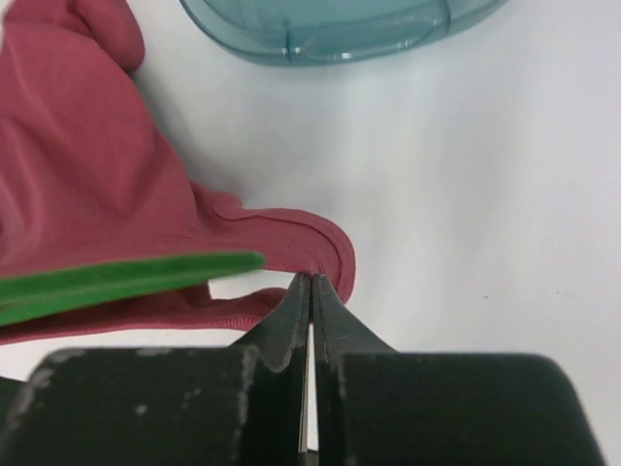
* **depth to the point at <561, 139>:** 29.6 cm
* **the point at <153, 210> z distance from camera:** 26.5 cm
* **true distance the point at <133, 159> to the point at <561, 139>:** 33.0 cm
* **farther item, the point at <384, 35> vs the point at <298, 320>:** the point at <384, 35>
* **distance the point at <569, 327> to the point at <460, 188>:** 14.2 cm
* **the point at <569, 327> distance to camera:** 30.4 cm
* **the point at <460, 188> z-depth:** 31.1 cm
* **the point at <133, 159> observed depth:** 28.1 cm
